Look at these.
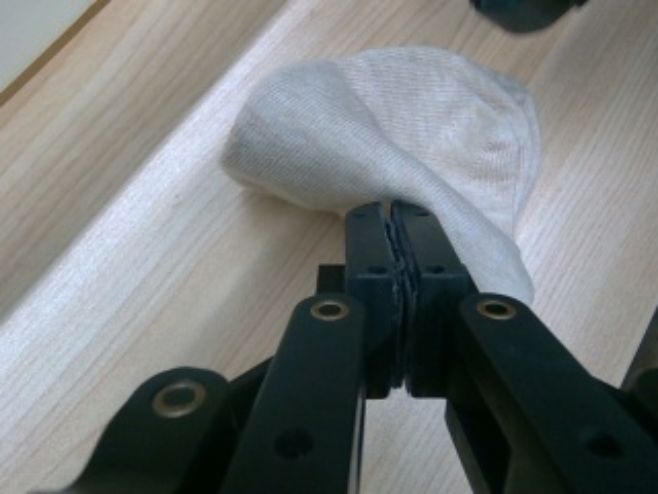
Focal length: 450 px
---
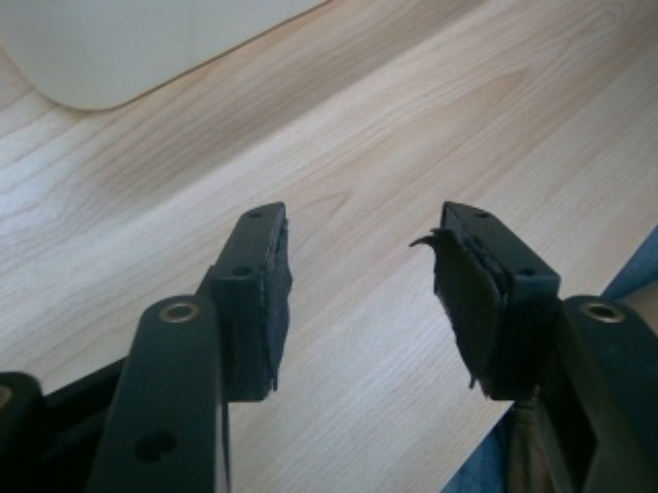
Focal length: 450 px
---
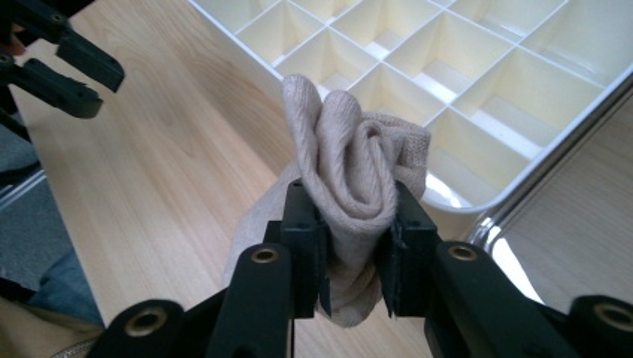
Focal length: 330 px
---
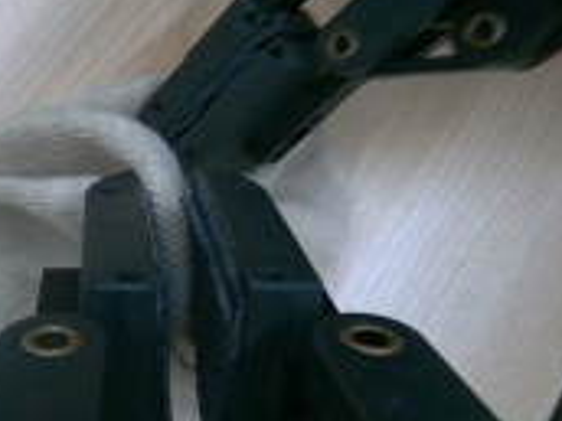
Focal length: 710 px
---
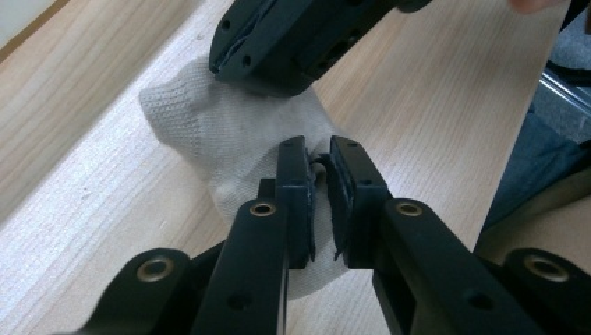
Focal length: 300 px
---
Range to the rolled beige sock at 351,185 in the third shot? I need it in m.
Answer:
Along the camera's viewing axis, the rolled beige sock at 351,185 in the third shot is 0.085 meters out.
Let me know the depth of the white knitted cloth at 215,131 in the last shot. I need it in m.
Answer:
Relative to the camera, the white knitted cloth at 215,131 in the last shot sits at a depth of 0.083 meters.
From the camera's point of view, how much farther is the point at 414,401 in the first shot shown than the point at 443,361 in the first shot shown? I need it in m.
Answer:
The point at 414,401 in the first shot shown sits deeper in the scene than the point at 443,361 in the first shot shown, by 0.059 meters.
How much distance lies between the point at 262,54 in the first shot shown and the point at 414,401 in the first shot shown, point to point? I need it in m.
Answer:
Taking depth into account, the point at 262,54 in the first shot shown and the point at 414,401 in the first shot shown are 0.125 meters apart.
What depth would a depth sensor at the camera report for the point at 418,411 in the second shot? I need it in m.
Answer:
The depth of the point at 418,411 in the second shot is 0.194 meters.
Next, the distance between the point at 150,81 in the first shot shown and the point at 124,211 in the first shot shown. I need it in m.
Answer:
Measured in 3D, the distance from the point at 150,81 in the first shot shown to the point at 124,211 in the first shot shown is 0.044 meters.
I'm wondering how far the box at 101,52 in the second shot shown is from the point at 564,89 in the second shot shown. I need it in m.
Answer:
The straight-line distance between the point at 564,89 in the second shot shown and the box at 101,52 in the second shot shown is 0.253 meters.
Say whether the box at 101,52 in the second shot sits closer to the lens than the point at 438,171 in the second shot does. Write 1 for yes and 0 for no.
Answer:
1
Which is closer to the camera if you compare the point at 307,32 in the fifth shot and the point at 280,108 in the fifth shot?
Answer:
The nearer to the camera, of the point at 307,32 in the fifth shot and the point at 280,108 in the fifth shot, is the point at 307,32 in the fifth shot.
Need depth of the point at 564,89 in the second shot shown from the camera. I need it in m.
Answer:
The camera's distance to the point at 564,89 in the second shot shown comes out to 0.270 meters.
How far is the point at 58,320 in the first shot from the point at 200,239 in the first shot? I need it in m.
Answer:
The Euclidean distance from the point at 58,320 in the first shot to the point at 200,239 in the first shot measures 0.045 meters.
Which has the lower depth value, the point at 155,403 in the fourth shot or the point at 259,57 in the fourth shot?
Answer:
Of the point at 155,403 in the fourth shot and the point at 259,57 in the fourth shot, the lower depth value goes to the point at 155,403 in the fourth shot.
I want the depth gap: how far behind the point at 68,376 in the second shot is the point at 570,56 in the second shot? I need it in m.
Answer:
The additional distance from the camera to the point at 570,56 in the second shot, beyond the point at 68,376 in the second shot, is 0.120 meters.
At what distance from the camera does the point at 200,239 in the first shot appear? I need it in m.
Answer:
The depth of the point at 200,239 in the first shot is 0.139 meters.
